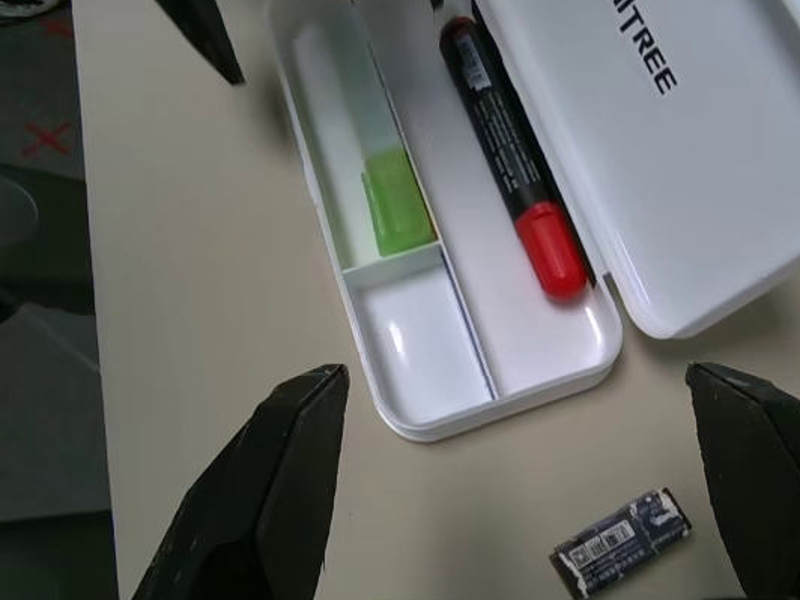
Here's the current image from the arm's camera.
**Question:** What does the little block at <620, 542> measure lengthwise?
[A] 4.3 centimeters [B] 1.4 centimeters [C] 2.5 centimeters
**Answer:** A

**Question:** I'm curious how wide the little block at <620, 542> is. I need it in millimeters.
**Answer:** 17 millimeters

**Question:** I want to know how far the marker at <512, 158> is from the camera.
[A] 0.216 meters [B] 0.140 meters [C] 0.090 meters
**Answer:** A

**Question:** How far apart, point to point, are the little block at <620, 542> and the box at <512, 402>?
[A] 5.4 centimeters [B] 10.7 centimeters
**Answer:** A

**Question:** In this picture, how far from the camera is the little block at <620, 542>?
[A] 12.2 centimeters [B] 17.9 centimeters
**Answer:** B

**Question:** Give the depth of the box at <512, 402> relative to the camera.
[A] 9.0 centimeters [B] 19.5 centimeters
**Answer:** B

